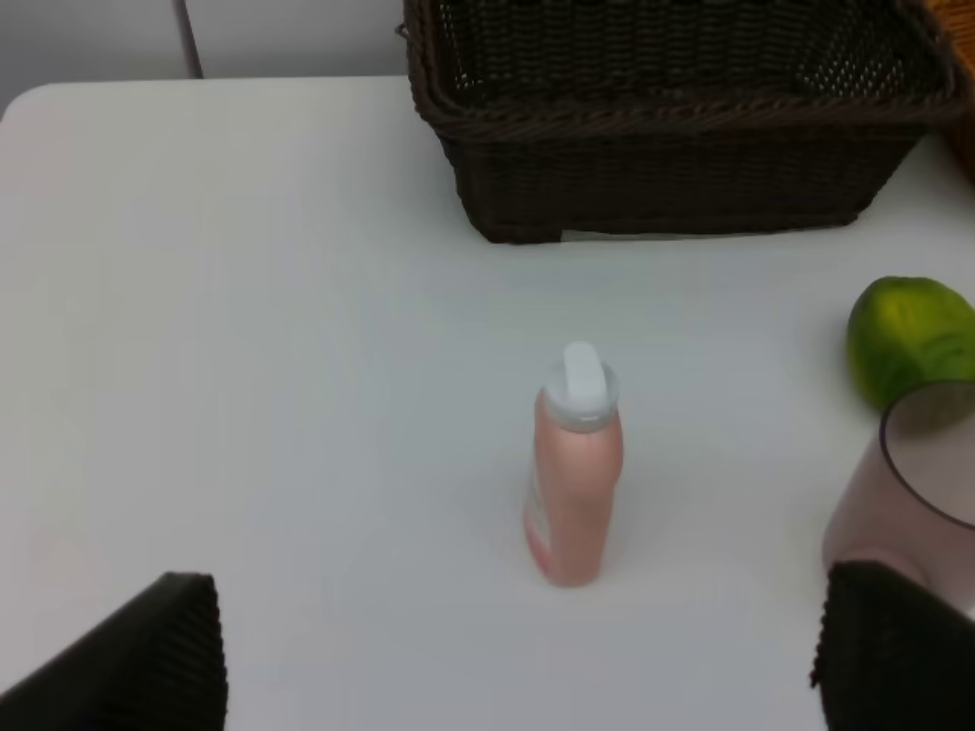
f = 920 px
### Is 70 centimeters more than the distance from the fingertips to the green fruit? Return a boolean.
True

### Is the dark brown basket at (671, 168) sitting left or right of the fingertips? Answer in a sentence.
To line up with the dark brown basket, the gripper must shift right.

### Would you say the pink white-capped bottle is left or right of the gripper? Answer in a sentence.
Relative to the end effector, the pink white-capped bottle falls on the right.

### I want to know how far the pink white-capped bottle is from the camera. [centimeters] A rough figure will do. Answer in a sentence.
Relative to the camera, the pink white-capped bottle sits at a depth of 34 centimeters.

